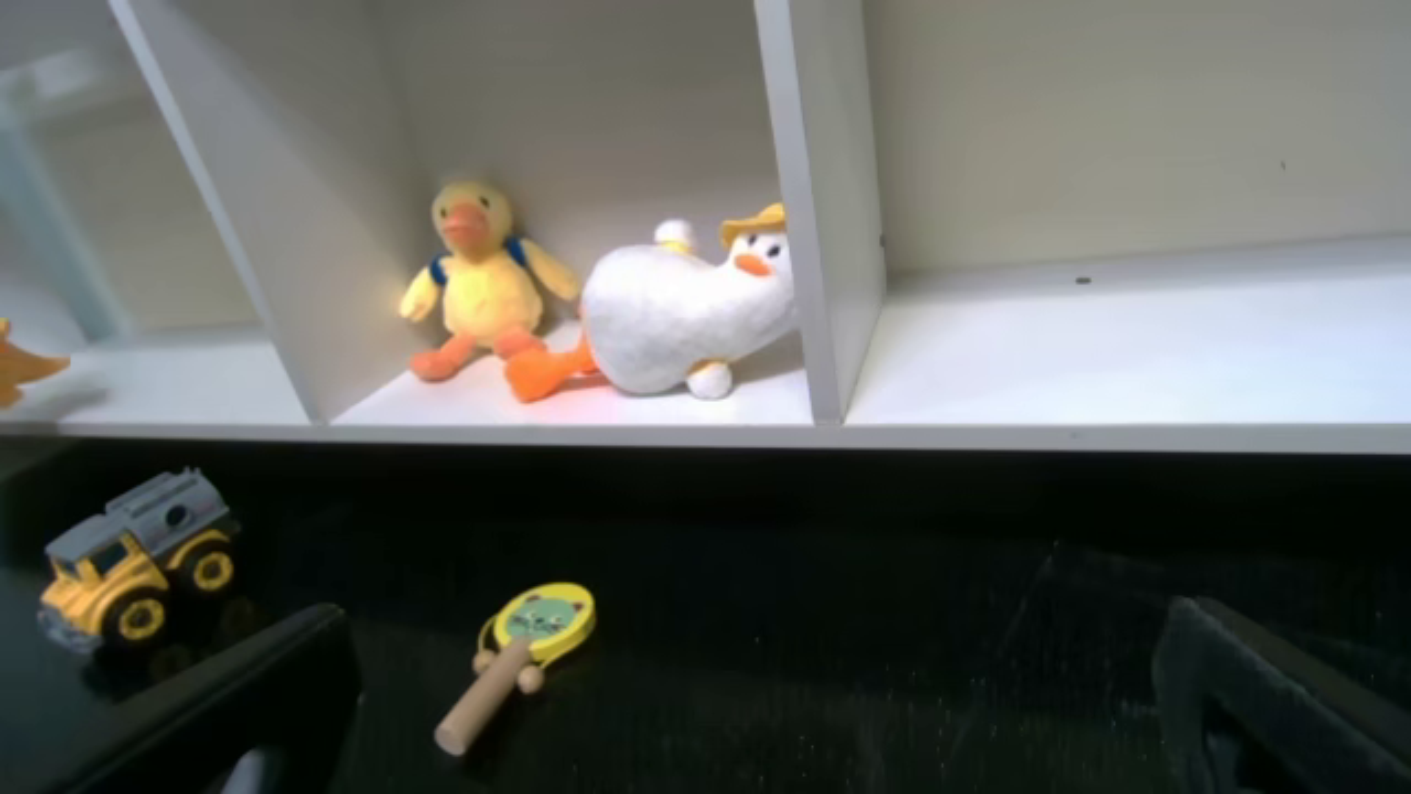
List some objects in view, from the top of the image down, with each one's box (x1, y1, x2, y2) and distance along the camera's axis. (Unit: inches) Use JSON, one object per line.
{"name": "yellow plush duck", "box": [399, 183, 580, 382], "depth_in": 18.5}
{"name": "white plush duck", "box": [507, 205, 796, 401], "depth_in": 13.8}
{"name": "white shelf", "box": [847, 238, 1411, 434], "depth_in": 12.2}
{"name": "white shelf", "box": [331, 322, 811, 443], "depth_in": 14.0}
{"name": "white shelf", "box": [0, 331, 309, 439], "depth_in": 20.7}
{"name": "yellow toy truck", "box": [37, 470, 238, 653], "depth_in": 15.9}
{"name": "yellow toy rattle drum", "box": [434, 582, 595, 757], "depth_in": 13.7}

